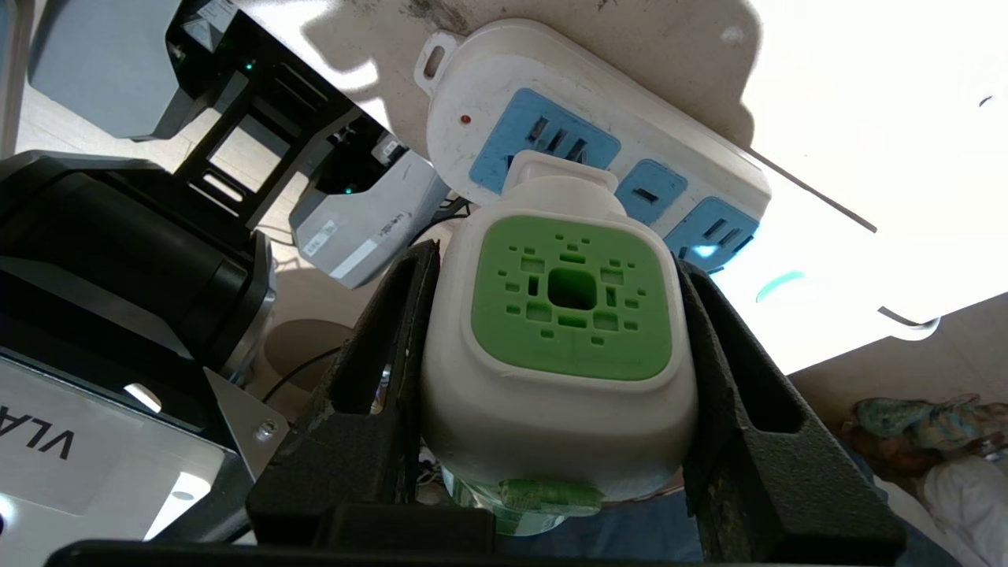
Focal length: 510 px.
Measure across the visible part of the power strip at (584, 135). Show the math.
Actual size ≈ 12.6 cm
Edges: (422, 88), (769, 189)
Apparent size = √((769 − 422)² + (189 − 88)²) = 361 px
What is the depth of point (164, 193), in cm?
45.8
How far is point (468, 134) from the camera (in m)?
0.17
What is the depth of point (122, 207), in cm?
33.6
